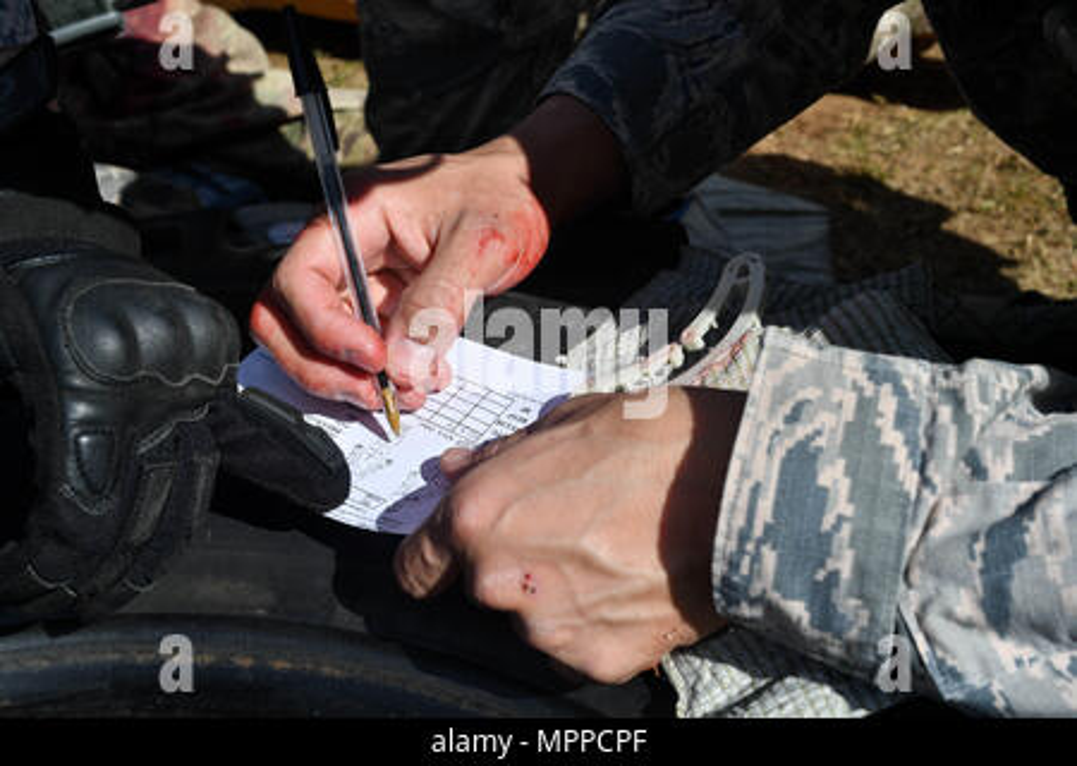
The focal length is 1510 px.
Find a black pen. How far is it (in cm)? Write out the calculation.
Position in the image: (333, 183)
Edges: (286, 5), (396, 432)
Apparent span = √((396 − 286)² + (432 − 5)²) = 441 px
Physical span ≈ 14.0 cm
Depth = focal length × physical span ÷ apparent span = 1510 × 14.0 ÷ 441 = 47.9 cm
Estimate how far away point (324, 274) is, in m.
0.485
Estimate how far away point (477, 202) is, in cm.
50.9
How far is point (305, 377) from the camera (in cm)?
47.7
